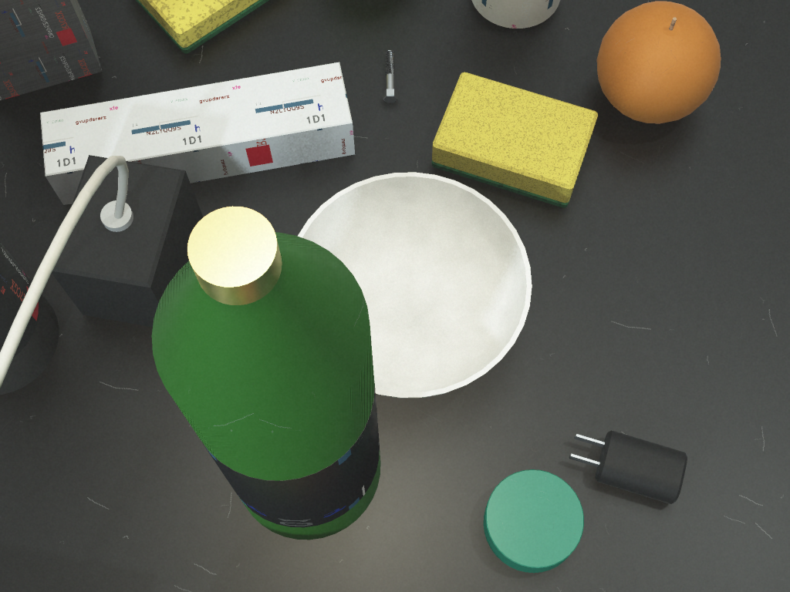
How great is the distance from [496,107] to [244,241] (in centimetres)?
38.4

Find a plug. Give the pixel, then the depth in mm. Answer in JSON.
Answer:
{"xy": [638, 465], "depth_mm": 619}

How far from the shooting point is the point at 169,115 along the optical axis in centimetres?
69.0

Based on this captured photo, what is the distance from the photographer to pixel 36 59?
718mm

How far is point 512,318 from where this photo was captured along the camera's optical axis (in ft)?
2.102

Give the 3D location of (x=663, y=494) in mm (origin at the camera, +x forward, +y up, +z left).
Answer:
(616, -116, -156)

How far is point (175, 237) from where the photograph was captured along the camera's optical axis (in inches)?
25.29

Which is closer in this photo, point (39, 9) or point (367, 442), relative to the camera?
point (367, 442)

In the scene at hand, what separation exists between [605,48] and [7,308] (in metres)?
0.407

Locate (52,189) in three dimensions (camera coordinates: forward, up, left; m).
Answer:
(0.717, 0.072, 0.231)

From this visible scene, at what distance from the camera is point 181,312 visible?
39.3 centimetres

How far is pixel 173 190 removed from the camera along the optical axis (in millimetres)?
632

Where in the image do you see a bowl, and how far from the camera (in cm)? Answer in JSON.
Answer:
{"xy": [428, 277], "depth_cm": 68.5}

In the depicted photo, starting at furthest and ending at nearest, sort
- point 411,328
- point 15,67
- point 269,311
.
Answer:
1. point 15,67
2. point 411,328
3. point 269,311

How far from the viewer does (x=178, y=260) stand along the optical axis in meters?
0.657

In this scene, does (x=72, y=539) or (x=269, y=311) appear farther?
(x=72, y=539)

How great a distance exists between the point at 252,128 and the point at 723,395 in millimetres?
343

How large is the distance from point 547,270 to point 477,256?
0.162ft

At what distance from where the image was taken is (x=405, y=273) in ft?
2.253
